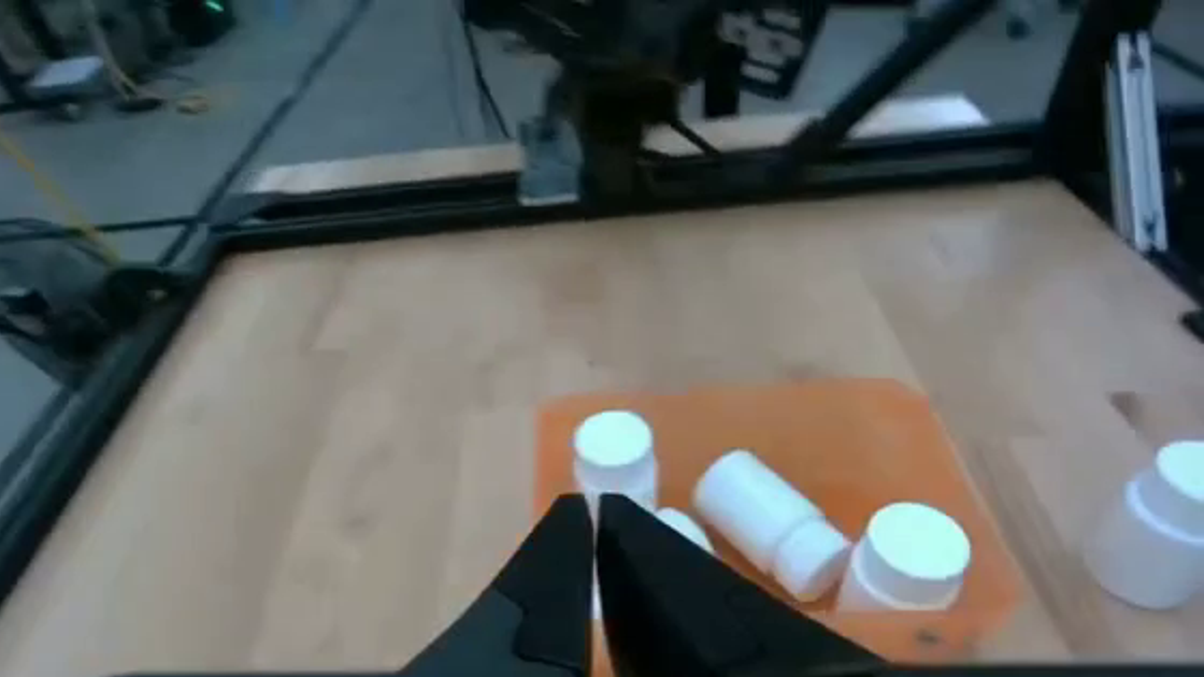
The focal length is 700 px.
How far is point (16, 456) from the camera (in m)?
1.778
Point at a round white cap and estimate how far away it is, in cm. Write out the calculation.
Position in the image: (914, 546)
Edges: (895, 605), (929, 508)
Size in pixels = sqrt((929 - 895)**2 + (605 - 508)**2) = 103 px
True size ~ 4.1 cm
Distance from the camera = focal length * true size / size in pixels = 700 * 4.1 / 103 = 27.9 cm
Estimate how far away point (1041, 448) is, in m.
0.375
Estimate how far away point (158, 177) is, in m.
2.899
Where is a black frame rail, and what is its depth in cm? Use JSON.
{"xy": [820, 164], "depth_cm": 59.2}
